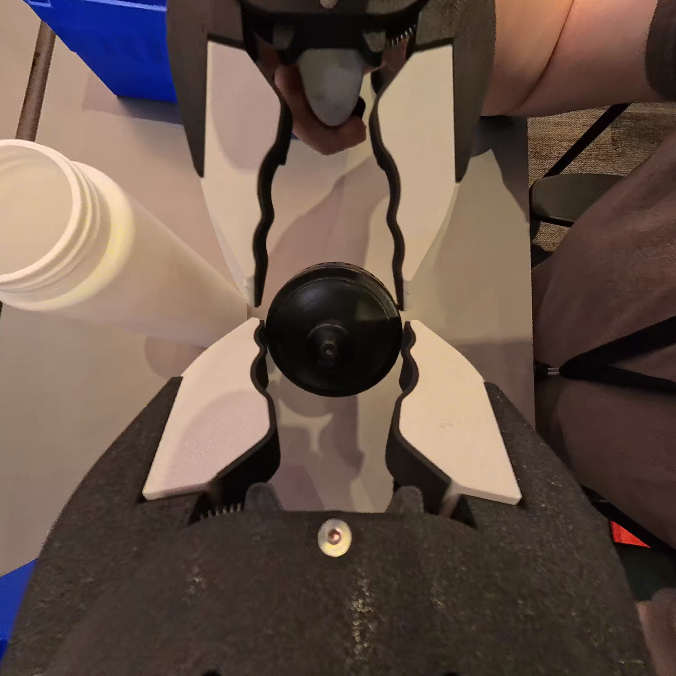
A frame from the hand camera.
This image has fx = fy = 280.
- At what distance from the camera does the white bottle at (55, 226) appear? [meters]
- 0.140 meters
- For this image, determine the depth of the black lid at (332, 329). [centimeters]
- 12.1 centimeters
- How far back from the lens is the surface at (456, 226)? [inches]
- 12.9 inches
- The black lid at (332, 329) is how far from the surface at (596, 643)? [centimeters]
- 10.1 centimeters
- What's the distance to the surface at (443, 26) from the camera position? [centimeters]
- 9.1 centimeters
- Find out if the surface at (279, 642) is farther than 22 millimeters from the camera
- yes
